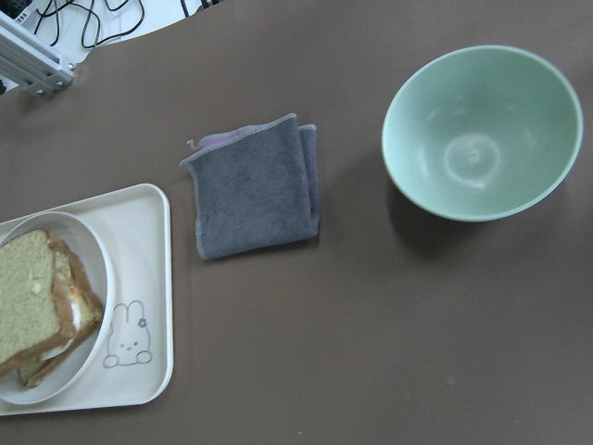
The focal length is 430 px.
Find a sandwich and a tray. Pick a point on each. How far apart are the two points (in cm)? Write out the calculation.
Sandwich: pixel (50, 308), depth ~ 41.7 cm
Tray: pixel (131, 220), depth ~ 47.6 cm
Difference across the image ~ 10.3 cm
Depth difference = 47.6 - 41.7 = 5.9 cm
Total distance = sqrt(difference across the image**2 + depth difference**2) = sqrt(10.3**2 + 5.9**2) = 11.9 cm
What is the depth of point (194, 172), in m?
0.453
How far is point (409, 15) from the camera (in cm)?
41.6
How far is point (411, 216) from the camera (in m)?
0.370
